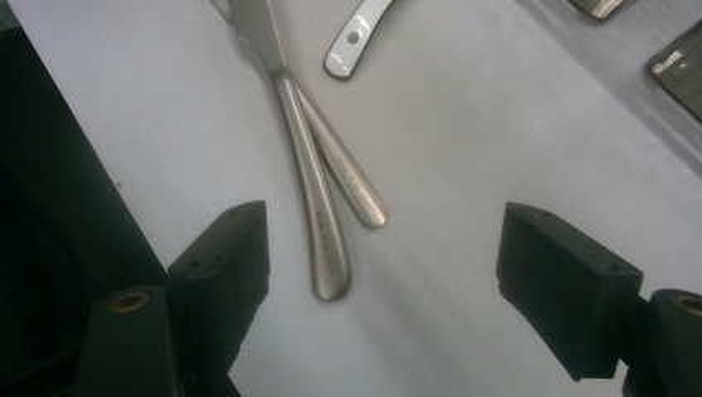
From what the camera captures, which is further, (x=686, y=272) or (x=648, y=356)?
(x=686, y=272)

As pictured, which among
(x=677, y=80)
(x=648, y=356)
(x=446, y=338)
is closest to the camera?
(x=648, y=356)

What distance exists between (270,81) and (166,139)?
0.198 ft

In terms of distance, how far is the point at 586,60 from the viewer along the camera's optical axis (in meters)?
0.198

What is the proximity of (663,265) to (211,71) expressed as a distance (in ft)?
0.802

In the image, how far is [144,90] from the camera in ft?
0.612

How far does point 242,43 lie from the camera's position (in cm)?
19.5

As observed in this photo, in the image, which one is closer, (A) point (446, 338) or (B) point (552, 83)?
(A) point (446, 338)

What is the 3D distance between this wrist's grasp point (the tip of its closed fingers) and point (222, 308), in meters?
0.056

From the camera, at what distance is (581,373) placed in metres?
0.071

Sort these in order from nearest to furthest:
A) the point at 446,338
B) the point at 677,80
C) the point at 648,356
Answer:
the point at 648,356, the point at 446,338, the point at 677,80

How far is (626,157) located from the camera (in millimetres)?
183

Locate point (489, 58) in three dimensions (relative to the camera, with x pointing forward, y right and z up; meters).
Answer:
(0.197, 0.076, 0.077)

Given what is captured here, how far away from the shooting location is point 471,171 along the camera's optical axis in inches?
7.06

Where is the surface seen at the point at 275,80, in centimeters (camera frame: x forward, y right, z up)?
(17.9, -3.7, 5.9)

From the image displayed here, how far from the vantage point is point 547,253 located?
0.264ft

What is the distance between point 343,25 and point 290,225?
11.6 centimetres

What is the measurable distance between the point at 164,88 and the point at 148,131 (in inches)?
0.99

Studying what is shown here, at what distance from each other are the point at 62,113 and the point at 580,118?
0.282 metres

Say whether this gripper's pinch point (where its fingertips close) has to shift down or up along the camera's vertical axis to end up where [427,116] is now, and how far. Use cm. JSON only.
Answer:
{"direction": "up", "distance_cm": 4.9}

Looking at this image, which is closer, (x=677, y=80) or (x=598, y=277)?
(x=598, y=277)

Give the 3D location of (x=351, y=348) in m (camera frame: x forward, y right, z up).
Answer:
(0.156, 0.001, -0.065)

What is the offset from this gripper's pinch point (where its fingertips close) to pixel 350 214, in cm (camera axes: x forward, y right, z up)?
(5.9, -0.9, -0.1)

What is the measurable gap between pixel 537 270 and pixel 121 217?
19.3cm

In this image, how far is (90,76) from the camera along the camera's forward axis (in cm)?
18.8

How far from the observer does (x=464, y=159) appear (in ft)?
0.594

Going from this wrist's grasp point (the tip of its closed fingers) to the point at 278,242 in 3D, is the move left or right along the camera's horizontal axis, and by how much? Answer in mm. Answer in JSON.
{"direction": "left", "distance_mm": 42}
